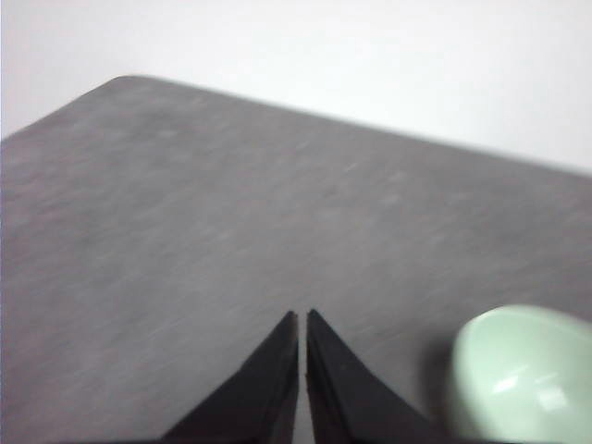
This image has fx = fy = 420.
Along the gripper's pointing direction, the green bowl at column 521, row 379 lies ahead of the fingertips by 12.6 centimeters.
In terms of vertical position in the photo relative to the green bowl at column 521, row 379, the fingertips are further up.
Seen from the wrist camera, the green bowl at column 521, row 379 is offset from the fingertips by 14.7 centimeters to the right.
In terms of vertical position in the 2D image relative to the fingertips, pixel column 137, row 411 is further down.
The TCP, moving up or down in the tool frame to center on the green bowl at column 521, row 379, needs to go 12.9 centimeters down.
